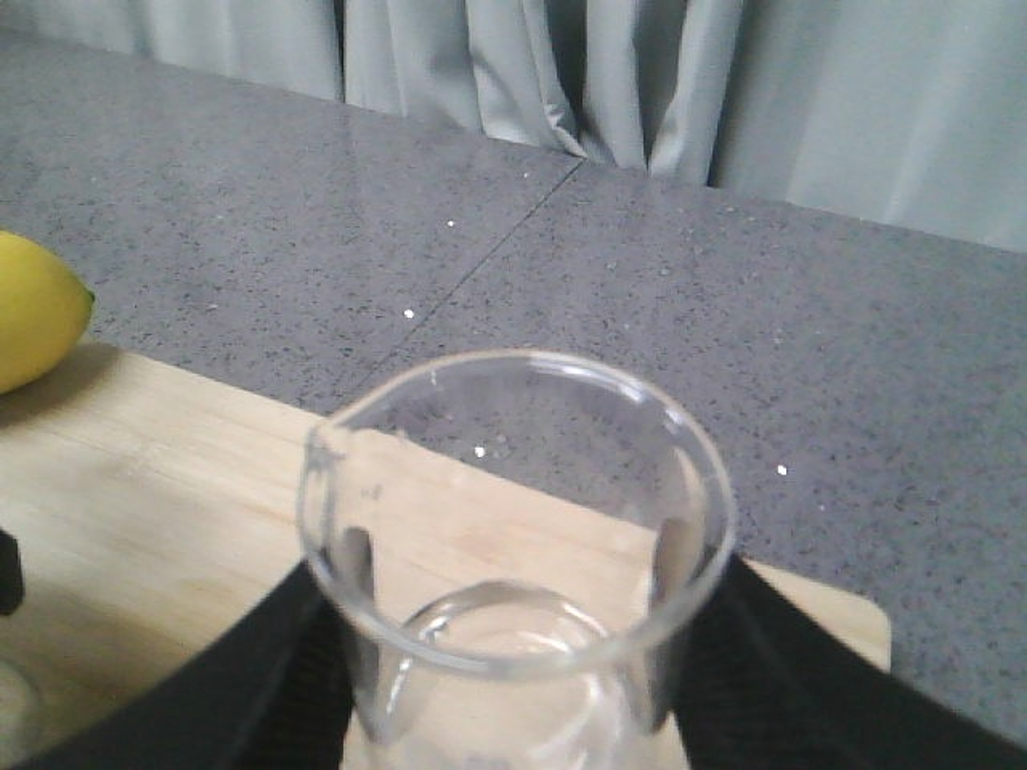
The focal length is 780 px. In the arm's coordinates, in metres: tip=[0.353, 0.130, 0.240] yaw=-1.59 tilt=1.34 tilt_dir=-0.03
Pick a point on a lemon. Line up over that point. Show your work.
Lemon: pixel (44, 300)
Spot straight below the gripper: (523, 617)
Offset right in the image ≈ -0.162 m
Offset up in the image ≈ 0.167 m
Image right, in the arm's axes = (cos(yaw), sin(yaw)) = (cos(-1.59), sin(-1.59)) = (-0.019, -1.000)
Image up, in the arm's axes = (-sin(yaw), cos(yaw)) = (1.000, -0.019)
Move = offset right × image right + offset up × image up = -0.162 × (-0.019, -1.000) + 0.167 × (1.000, -0.019) = (0.170, 0.159) m
New position = tip + move = (0.353, 0.130) + (0.170, 0.159) = (0.523, 0.289) m
Distance to move = √(0.170² + 0.159²) = 0.233 m
Lined up before the move (within 0.02 m)? 0.233 ≥ 0.02, so no
